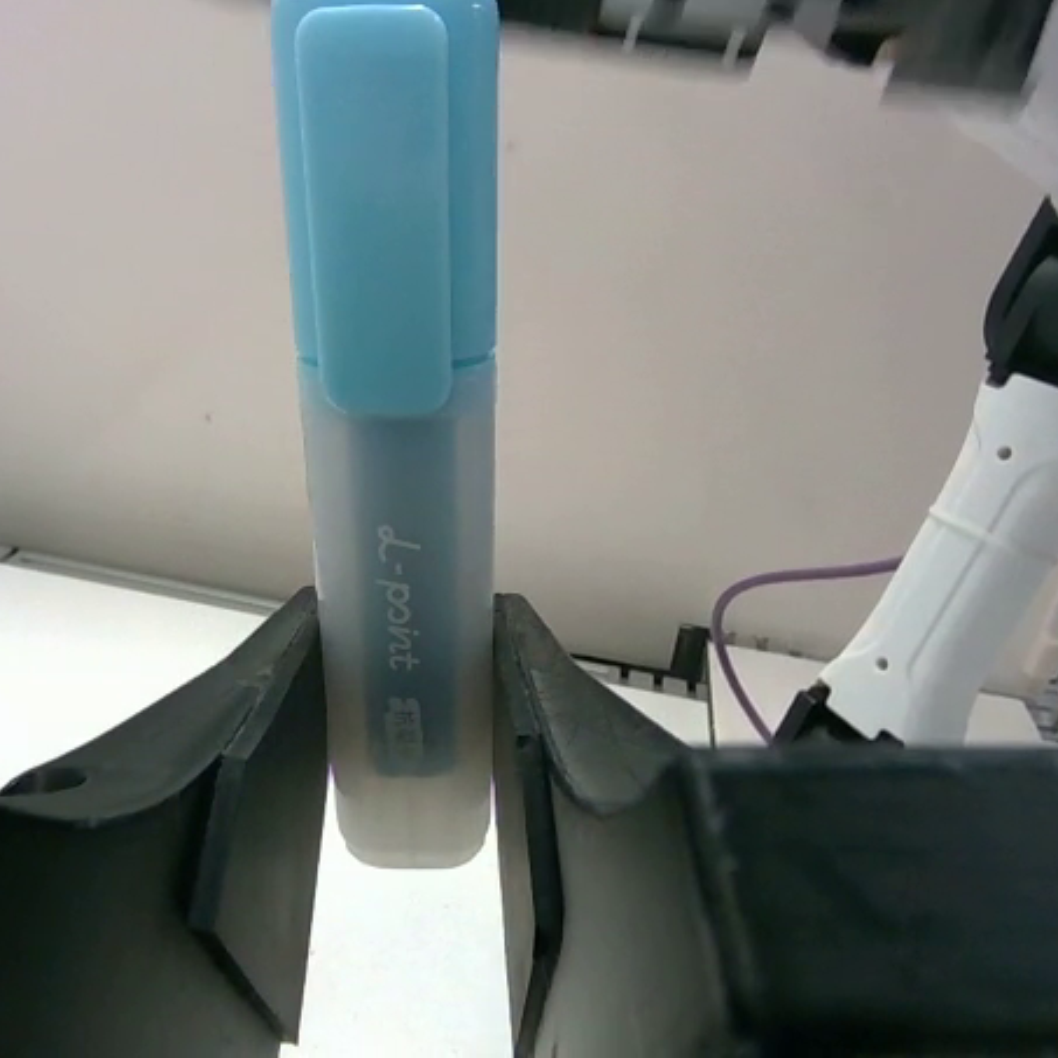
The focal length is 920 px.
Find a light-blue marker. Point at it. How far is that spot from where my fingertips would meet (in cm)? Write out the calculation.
Where the fingertips would meet: at (409, 610), depth ≈ 14.9 cm
Light-blue marker: at (384, 43), depth ≈ 9.0 cm
Ahead = object depth - fingertip depth = 9.0 - 14.9 = -5.9 cm
Right of the fingertips ≈ 0.0 cm
Down from the fingertips ≈ -6.3 cm
Total distance = √(ahead² + right² + down²) = √((-5.9)² + 0.0² + (-6.3)²) = 8.6 cm
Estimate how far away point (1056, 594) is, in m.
0.75
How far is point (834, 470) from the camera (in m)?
0.75
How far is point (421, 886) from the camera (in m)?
0.57
